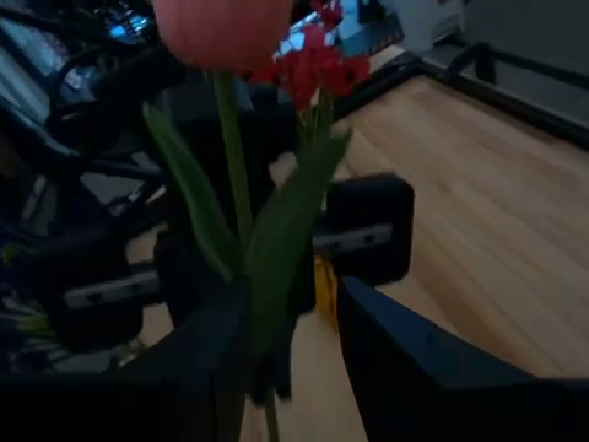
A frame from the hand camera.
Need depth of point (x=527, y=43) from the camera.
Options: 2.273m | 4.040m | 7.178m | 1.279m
2.273m
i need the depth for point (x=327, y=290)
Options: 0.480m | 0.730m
0.480m
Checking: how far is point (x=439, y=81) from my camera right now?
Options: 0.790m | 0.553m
0.790m
